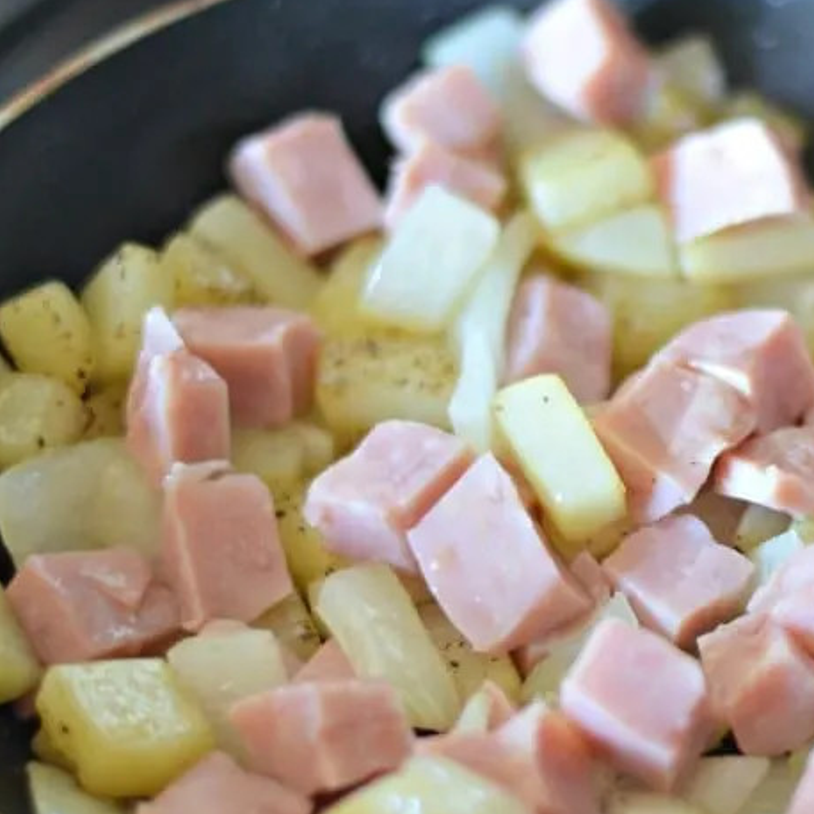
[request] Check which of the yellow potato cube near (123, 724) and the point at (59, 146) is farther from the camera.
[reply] the point at (59, 146)
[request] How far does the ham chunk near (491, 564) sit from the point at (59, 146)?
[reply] 3.8 in
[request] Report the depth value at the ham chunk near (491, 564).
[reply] 13.9 in
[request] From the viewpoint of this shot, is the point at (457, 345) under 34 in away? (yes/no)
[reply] yes
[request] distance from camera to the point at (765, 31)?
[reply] 17.2 in
